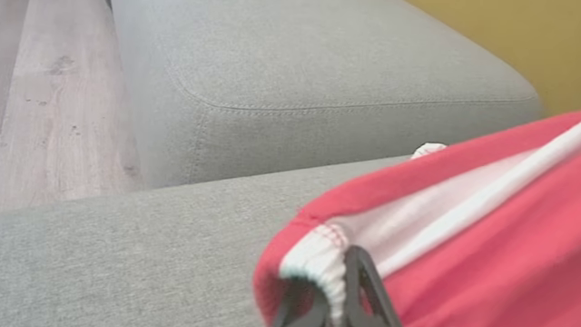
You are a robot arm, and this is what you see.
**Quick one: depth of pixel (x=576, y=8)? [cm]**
~65.3 centimetres

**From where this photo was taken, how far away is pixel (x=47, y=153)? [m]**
~0.940 metres

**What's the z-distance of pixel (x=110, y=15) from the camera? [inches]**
~65.9 inches

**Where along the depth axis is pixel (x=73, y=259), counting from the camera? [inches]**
~8.9 inches

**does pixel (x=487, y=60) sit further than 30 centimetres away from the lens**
yes

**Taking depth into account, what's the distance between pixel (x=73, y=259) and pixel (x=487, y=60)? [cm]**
~64.9 centimetres

